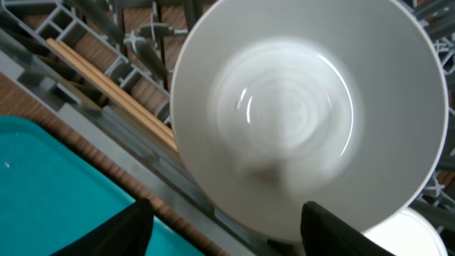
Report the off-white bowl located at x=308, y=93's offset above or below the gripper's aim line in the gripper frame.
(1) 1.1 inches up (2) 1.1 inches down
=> (1)
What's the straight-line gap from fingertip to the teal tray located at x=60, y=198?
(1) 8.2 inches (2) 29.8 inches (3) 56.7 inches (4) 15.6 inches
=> (1)
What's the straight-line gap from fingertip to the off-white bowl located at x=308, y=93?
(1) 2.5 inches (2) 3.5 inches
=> (2)
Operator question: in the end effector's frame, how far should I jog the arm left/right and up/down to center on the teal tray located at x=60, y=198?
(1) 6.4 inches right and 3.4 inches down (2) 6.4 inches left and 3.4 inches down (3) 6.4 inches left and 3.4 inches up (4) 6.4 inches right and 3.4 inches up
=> (2)
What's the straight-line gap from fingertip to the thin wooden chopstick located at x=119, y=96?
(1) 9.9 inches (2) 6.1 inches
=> (2)
